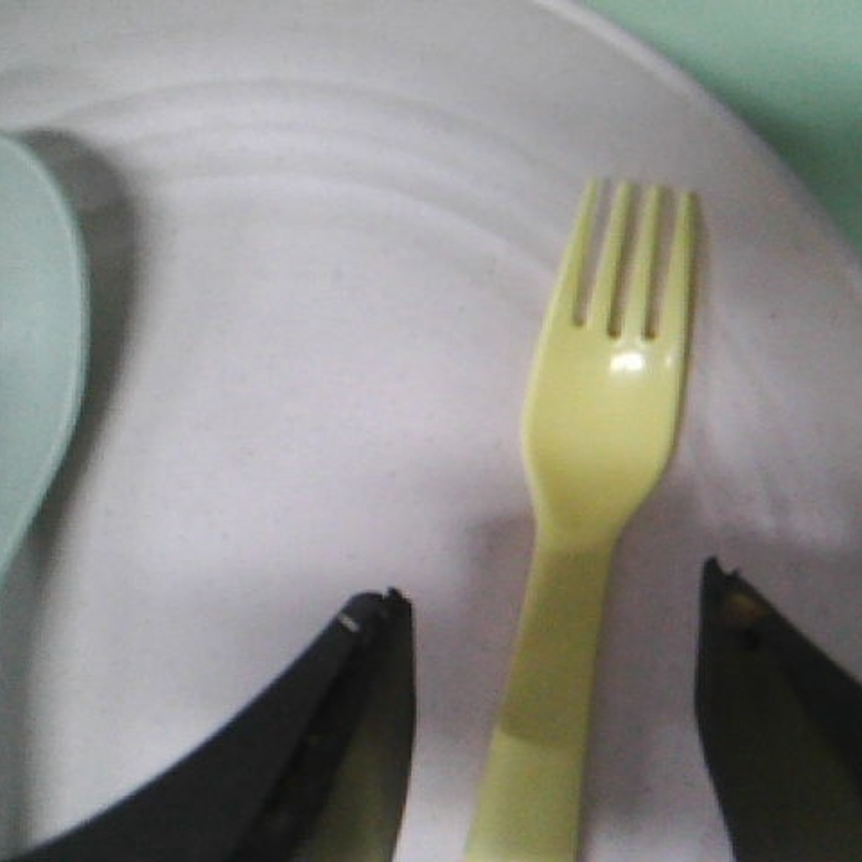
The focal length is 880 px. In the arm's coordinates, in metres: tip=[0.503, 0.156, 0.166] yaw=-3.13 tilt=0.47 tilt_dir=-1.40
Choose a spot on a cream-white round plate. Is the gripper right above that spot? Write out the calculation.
Cream-white round plate: at (325, 193)
Spot straight below the gripper: (568, 624)
Offset right in the image: about -0.042 m
Offset up in the image: about 0.075 m
Image right, in the arm's axes = (cos(yaw), sin(yaw)) = (cos(-3.13), sin(-3.13)) = (-1.000, -0.012)
Image up, in the arm's axes = (-sin(yaw), cos(yaw)) = (0.012, -1.000)
Move = offset right * image right + offset up * image up = -0.042 * (-1.000, -0.012) + 0.075 * (0.012, -1.000) = (0.043, -0.074) m
Goal = tip + move = (0.503, 0.156) + (0.043, -0.074) = (0.546, 0.082) m
Length of the move = sqrt(0.043^2 + (-0.074)^2) = 0.086 m
Lined up (within 0.02 m)? 0.086 >= 0.02, so no
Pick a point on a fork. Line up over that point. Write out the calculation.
Fork: at (604, 395)
Spot straight below the gripper: (568, 624)
Offset right in the image: about 0.007 m
Offset up in the image: about 0.038 m
Image right, in the arm's axes = (cos(yaw), sin(yaw)) = (cos(-3.13), sin(-3.13)) = (-1.000, -0.012)
Image up, in the arm's axes = (-sin(yaw), cos(yaw)) = (0.012, -1.000)
Move = offset right * image right + offset up * image up = 0.007 * (-1.000, -0.012) + 0.038 * (0.012, -1.000) = (-0.007, -0.038) m
Goal = tip + move = (0.503, 0.156) + (-0.007, -0.038) = (0.496, 0.118) m
Length of the move = sqrt((-0.007)^2 + (-0.038)^2) = 0.039 m
Lined up to begin with (within 0.02 m)? 0.039 >= 0.02, so no
